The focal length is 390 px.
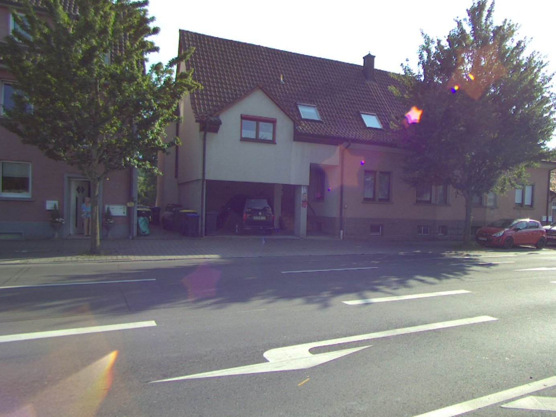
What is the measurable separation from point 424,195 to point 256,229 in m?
9.69

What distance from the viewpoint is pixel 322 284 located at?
8116mm

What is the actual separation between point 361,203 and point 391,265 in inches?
371

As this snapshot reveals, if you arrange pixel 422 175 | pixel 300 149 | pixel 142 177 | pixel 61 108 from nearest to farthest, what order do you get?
pixel 61 108, pixel 422 175, pixel 300 149, pixel 142 177

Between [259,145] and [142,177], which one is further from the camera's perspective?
[142,177]

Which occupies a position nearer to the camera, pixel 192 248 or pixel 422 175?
pixel 192 248

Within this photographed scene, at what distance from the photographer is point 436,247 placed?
17200 millimetres

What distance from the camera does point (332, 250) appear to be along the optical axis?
14.9m

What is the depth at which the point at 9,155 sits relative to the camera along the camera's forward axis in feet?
47.1

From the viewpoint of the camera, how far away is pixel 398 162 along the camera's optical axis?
18713 millimetres

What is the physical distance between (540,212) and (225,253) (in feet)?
74.7

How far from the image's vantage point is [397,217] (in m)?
21.0

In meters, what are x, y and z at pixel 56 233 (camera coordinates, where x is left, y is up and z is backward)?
(8.11, -0.89, -14.74)

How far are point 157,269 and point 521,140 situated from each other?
15.6m

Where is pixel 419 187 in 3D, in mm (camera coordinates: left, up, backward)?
(-7969, 1150, -21929)

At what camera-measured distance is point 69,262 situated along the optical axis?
10.5 meters

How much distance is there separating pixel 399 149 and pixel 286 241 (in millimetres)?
8545

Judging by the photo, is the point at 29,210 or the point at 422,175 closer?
the point at 29,210

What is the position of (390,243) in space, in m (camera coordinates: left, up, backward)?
(-5.16, -1.56, -17.79)

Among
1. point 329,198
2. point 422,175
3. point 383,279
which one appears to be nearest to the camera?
point 383,279

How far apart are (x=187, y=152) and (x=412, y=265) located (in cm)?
1176

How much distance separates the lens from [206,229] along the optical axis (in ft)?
57.0

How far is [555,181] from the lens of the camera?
2707 cm
